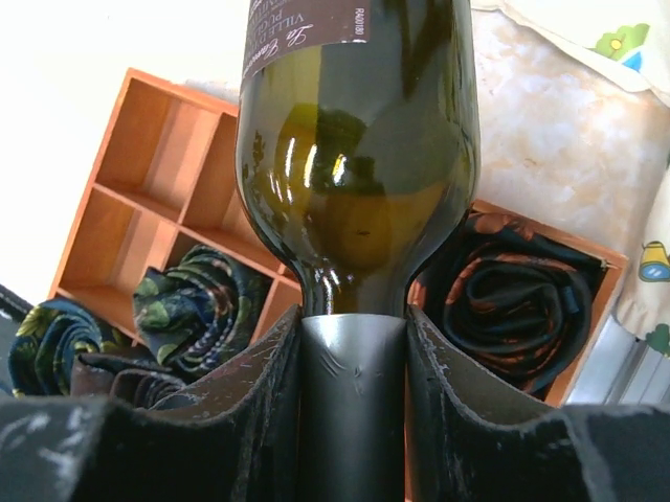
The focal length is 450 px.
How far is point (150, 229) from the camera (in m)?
0.365
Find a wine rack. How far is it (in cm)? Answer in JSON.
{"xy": [160, 169], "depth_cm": 36.3}
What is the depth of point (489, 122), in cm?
29.1
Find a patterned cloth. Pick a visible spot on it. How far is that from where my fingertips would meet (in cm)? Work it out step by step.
Where the fingertips would meet: at (356, 316), depth ≈ 14.9 cm
Patterned cloth: at (200, 298), depth ≈ 27.4 cm
Forward = object depth - fingertip depth = 27.4 - 14.9 = 12.5 cm
Right of the fingertips ≈ -9.8 cm
Down from the fingertips ≈ 0.6 cm
Distance = √(forward² + right² + down²) = √(12.5² + (-9.8)² + 0.6²) = 15.9 cm
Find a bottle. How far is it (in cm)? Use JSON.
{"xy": [357, 140], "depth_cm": 10.6}
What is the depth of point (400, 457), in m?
0.071
